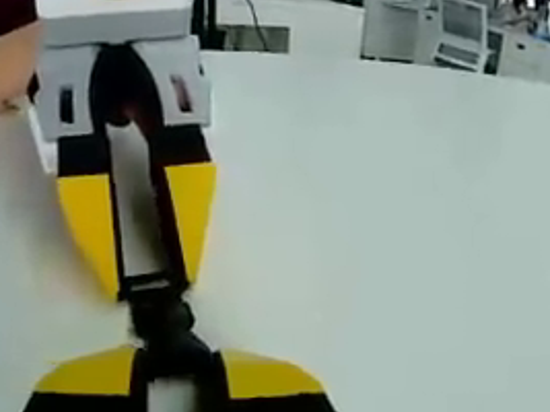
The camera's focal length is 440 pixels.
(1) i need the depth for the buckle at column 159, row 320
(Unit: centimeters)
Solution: Approx. 13.8 cm.
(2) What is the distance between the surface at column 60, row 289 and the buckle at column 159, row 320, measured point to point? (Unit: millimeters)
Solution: Approx. 45 mm.
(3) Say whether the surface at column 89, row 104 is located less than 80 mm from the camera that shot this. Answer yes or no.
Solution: No.
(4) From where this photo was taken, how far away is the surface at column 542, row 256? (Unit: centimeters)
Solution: Approx. 20.6 cm.
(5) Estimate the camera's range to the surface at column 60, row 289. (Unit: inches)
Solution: Approx. 5.9 in.
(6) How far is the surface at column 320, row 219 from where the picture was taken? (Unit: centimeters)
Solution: Approx. 22.0 cm.
